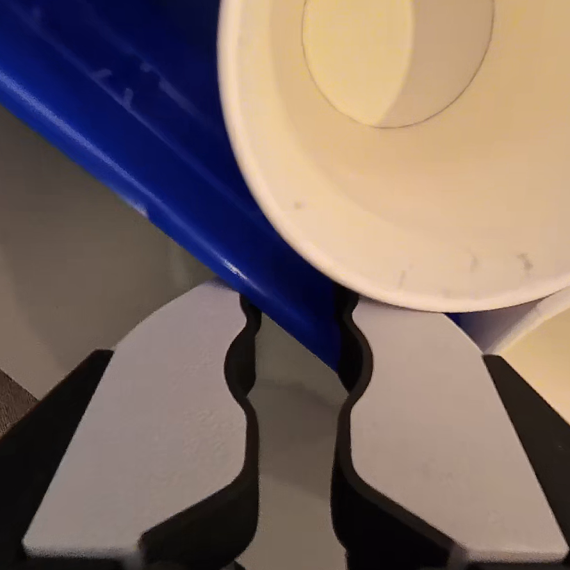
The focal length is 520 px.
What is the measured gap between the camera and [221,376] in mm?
89

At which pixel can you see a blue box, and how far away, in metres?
(61, 30), 0.115 metres

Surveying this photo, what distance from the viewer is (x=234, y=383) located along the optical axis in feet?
0.310

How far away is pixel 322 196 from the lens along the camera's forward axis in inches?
4.45

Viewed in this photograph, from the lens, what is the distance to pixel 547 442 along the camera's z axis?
76 mm

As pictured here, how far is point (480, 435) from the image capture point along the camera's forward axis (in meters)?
0.077

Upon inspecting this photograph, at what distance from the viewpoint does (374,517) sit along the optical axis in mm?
68
